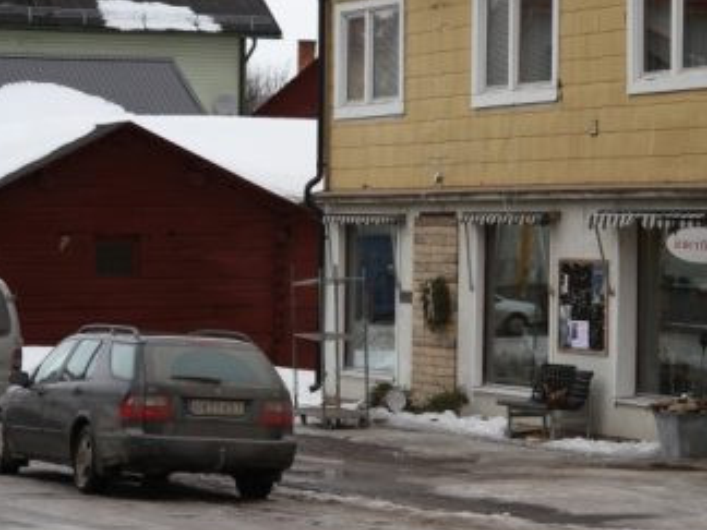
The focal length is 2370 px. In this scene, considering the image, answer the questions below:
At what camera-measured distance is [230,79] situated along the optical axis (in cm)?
6734

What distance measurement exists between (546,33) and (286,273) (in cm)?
1642

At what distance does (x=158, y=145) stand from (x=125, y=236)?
1732 millimetres

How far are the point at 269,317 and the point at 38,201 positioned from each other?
4.95 meters

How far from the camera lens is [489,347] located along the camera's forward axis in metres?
29.0

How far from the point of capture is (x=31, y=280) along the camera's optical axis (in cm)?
4089

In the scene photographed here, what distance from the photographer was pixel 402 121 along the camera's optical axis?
30.4 metres

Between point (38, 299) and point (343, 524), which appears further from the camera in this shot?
point (38, 299)

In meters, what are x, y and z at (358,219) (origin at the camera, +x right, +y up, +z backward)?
(0.07, 0.61, -31.45)

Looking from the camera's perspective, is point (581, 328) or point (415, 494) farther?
point (581, 328)

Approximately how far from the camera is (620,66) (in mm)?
25954

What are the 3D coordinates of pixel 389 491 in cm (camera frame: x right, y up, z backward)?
(33, -206, -2159)

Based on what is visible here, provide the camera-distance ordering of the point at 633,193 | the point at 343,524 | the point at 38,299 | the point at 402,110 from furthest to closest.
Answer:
the point at 38,299, the point at 402,110, the point at 633,193, the point at 343,524

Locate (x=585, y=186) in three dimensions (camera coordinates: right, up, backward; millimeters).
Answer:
(2589, 876, -26445)

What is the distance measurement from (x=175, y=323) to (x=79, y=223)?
2.72m

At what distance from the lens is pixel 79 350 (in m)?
21.7

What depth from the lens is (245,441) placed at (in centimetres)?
2063

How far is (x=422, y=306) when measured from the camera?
30.0 metres

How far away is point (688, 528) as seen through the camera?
18.6 meters

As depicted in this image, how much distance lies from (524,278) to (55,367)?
793cm

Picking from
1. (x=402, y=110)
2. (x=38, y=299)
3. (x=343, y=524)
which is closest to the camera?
(x=343, y=524)

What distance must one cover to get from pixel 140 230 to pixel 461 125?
1390 cm

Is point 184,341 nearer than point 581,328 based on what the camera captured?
Yes
